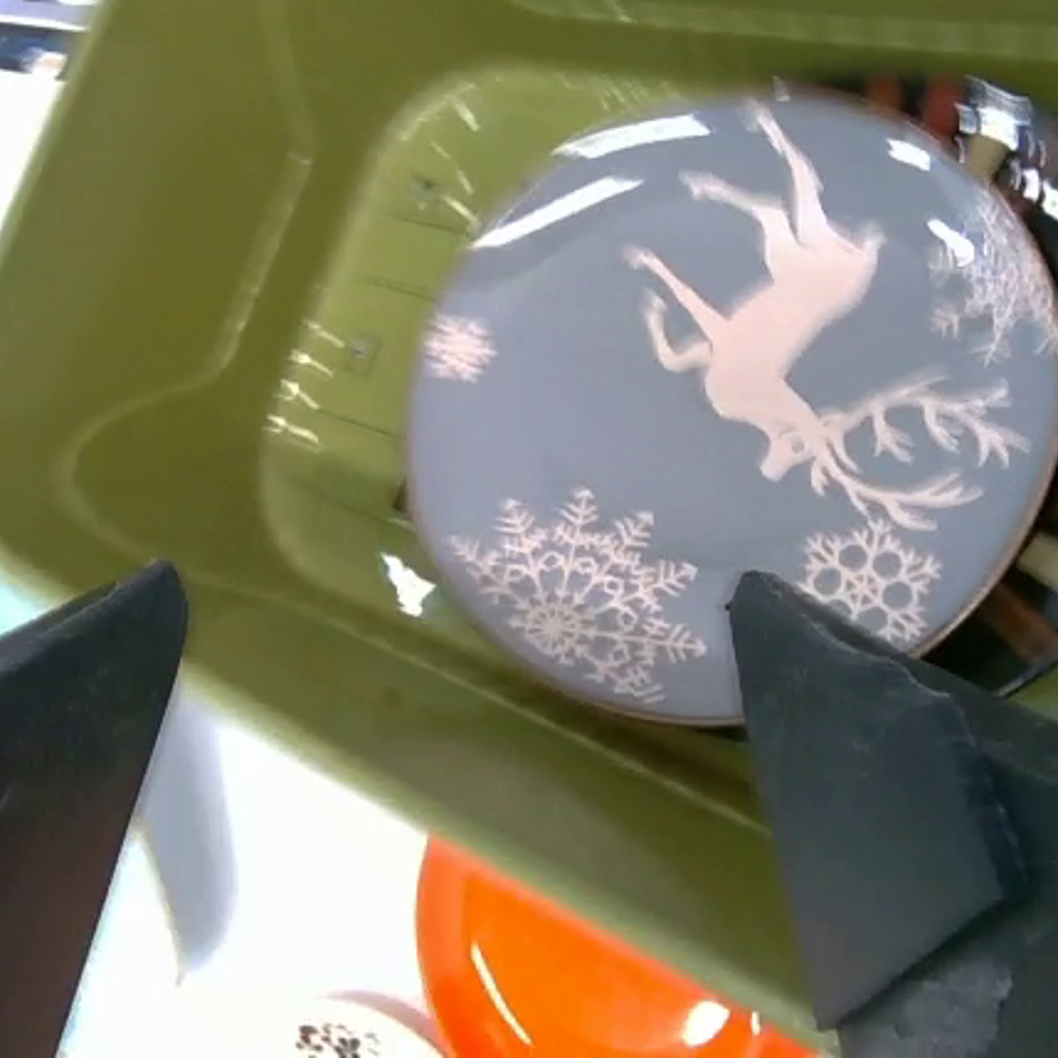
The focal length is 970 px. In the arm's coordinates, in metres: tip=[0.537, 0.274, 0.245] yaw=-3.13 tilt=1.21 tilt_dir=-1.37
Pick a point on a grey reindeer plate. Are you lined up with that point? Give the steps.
Grey reindeer plate: pixel (718, 356)
Spot straight below the gripper: (711, 669)
Gap right in the picture: about 0.007 m
Gap up in the picture: about 0.100 m
Picture right, in the arm's axes = (cos(yaw), sin(yaw)) = (cos(-3.13), sin(-3.13)) = (-1.000, -0.012)
Picture up, in the arm's axes = (-sin(yaw), cos(yaw)) = (0.012, -1.000)
Move = gap right * picture right + gap up * picture up = 0.007 * (-1.000, -0.012) + 0.100 * (0.012, -1.000) = (-0.006, -0.100) m
Goal = tip + move = (0.537, 0.274) + (-0.006, -0.100) = (0.531, 0.174) m
Distance to move = sqrt((-0.006)^2 + (-0.100)^2) = 0.100 m
Lined up (within 0.02 m)? 0.100 >= 0.02, so no
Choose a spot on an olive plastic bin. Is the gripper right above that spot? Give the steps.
Olive plastic bin: pixel (334, 60)
Spot straight below the gripper: (711, 669)
Gap right in the picture: about -0.136 m
Gap up in the picture: about 0.246 m
Picture right, in the arm's axes = (cos(yaw), sin(yaw)) = (cos(-3.13), sin(-3.13)) = (-1.000, -0.012)
Picture up, in the arm's axes = (-sin(yaw), cos(yaw)) = (0.012, -1.000)
Move = gap right * picture right + gap up * picture up = -0.136 * (-1.000, -0.012) + 0.246 * (0.012, -1.000) = (0.139, -0.244) m
Goal = tip + move = (0.537, 0.274) + (0.139, -0.244) = (0.676, 0.030) m
Distance to move = sqrt(0.139^2 + (-0.244)^2) = 0.281 m
Lined up (within 0.02 m)? 0.281 >= 0.02, so no
